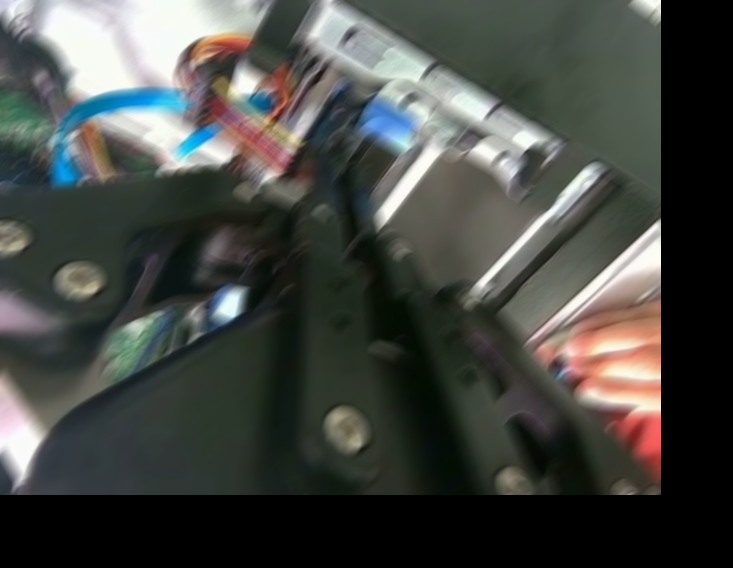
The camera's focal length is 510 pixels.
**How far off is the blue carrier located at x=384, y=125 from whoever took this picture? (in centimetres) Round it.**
about 15 cm

